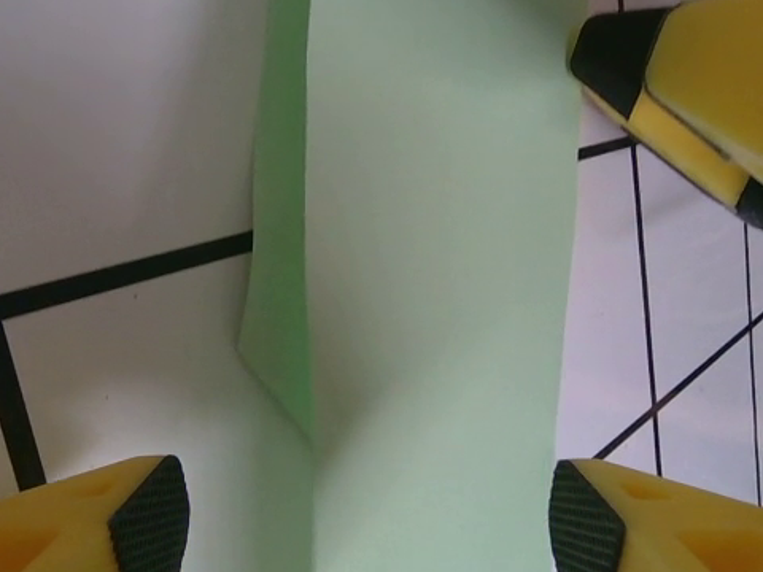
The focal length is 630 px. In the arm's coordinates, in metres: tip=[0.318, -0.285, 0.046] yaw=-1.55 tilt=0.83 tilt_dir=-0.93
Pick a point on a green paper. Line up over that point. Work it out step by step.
Green paper: pixel (275, 334)
Spot straight below the gripper: (241, 433)
Error right in the image ≈ 0.007 m
Error up in the image ≈ 0.019 m
Image right, in the arm's axes = (cos(yaw), sin(yaw)) = (cos(-1.55), sin(-1.55)) = (0.021, -1.000)
Image up, in the arm's axes = (-sin(yaw), cos(yaw)) = (1.000, 0.021)
Move = error right · image right + error up · image up = 0.007 · (0.021, -1.000) + 0.019 · (1.000, 0.021) = (0.019, -0.007) m
New position = tip + move = (0.318, -0.285) + (0.019, -0.007) = (0.337, -0.292) m
Length of the move = √(0.019² + (-0.007)²) = 0.02025 m
Lined up to begin with (within 0.02 m)? 0.02025 ≥ 0.02, so no
